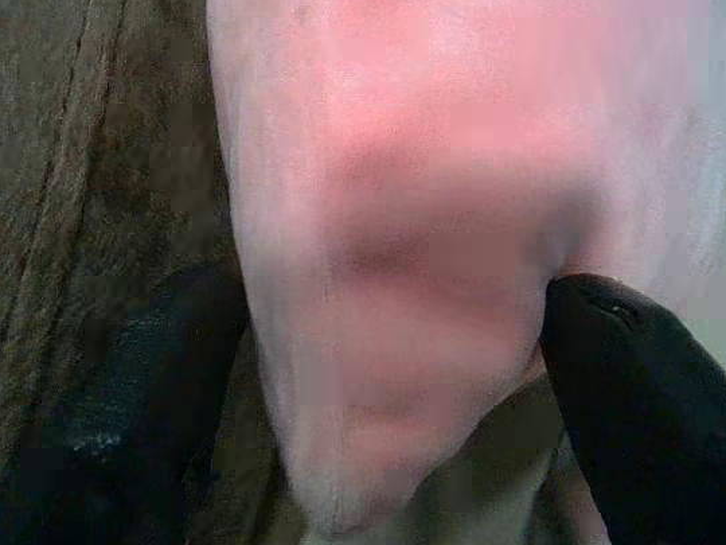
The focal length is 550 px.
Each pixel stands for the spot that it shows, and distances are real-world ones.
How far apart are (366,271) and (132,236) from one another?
0.06 m

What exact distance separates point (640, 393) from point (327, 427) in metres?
0.04

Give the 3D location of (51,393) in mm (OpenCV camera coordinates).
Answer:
(-53, 20, 92)

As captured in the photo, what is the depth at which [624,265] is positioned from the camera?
116mm

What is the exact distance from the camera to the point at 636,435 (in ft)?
0.23

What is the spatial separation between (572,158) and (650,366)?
0.03m

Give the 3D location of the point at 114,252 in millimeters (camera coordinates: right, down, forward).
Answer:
(-46, -4, 100)

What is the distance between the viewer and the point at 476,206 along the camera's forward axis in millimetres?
78

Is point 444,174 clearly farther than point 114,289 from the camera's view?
No

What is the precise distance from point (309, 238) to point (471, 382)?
34 millimetres

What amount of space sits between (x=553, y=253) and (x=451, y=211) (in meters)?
0.02

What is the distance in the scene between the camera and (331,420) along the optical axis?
82mm

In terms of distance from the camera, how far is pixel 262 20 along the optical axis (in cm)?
8.2

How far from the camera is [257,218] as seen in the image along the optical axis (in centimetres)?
8.0

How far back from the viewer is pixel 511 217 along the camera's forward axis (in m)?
0.08

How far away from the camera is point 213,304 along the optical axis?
3.17 inches

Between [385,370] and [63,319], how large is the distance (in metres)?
0.06

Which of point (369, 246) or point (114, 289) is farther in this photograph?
point (114, 289)

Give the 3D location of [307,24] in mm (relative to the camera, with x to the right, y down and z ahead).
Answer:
(-8, -36, 78)

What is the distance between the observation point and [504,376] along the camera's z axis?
8.9cm
